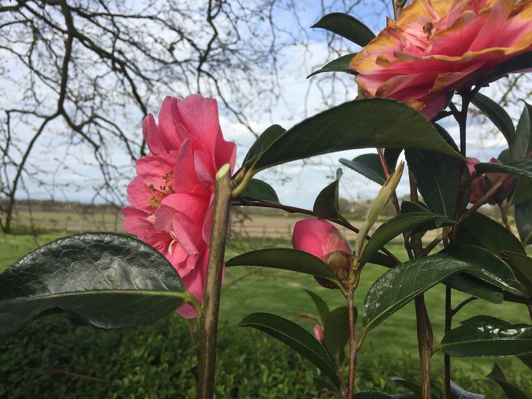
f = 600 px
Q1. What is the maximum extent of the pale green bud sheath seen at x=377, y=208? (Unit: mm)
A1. 42

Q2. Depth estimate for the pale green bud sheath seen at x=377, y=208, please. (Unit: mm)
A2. 247

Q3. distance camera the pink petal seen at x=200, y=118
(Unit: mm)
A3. 247

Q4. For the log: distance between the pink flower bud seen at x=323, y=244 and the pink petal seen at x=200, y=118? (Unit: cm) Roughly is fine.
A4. 8

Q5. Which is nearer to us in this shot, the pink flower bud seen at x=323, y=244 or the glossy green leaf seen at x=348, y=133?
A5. glossy green leaf

